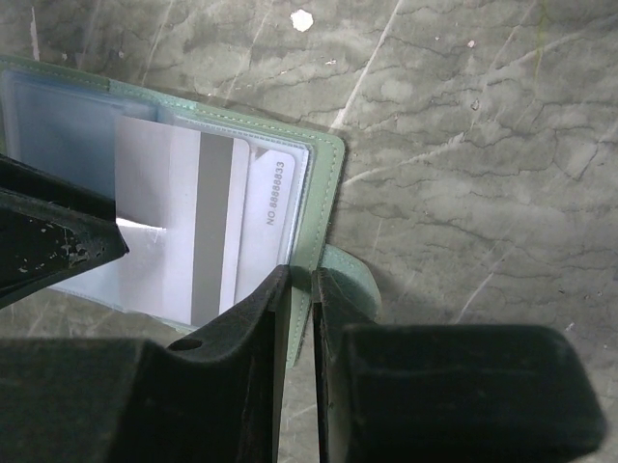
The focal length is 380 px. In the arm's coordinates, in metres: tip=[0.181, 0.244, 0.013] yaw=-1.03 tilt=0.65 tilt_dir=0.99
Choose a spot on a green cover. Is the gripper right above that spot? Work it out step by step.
Green cover: pixel (326, 149)
Spot straight below the gripper: (310, 269)
Offset right in the picture ≈ 0.006 m
Offset up in the picture ≈ 0.048 m
Picture right, in the arm's axes = (cos(yaw), sin(yaw)) = (cos(-1.03), sin(-1.03)) = (0.515, -0.857)
Picture up, in the arm's axes = (-sin(yaw), cos(yaw)) = (0.857, 0.515)
Move = offset right × picture right + offset up × picture up = 0.006 × (0.515, -0.857) + 0.048 × (0.857, 0.515) = (0.044, 0.020) m
Target = tip + move = (0.181, 0.244) + (0.044, 0.020) = (0.225, 0.264) m
Length of the move = √(0.044² + 0.020²) = 0.048 m
Lined up (within 0.02 m)? 0.048 ≥ 0.02, so no
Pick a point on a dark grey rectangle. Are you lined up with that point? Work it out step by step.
Dark grey rectangle: pixel (215, 149)
Spot straight below the gripper: (310, 269)
Offset right in the picture ≈ -0.037 m
Offset up in the picture ≈ 0.047 m
Picture right, in the arm's axes = (cos(yaw), sin(yaw)) = (cos(-1.03), sin(-1.03)) = (0.515, -0.857)
Picture up, in the arm's axes = (-sin(yaw), cos(yaw)) = (0.857, 0.515)
Move = offset right × picture right + offset up × picture up = -0.037 × (0.515, -0.857) + 0.047 × (0.857, 0.515) = (0.021, 0.056) m
Target = tip + move = (0.181, 0.244) + (0.021, 0.056) = (0.202, 0.300) m
Length of the move = √(0.021² + 0.056²) = 0.060 m
Lined up (within 0.02 m)? 0.060 ≥ 0.02, so no
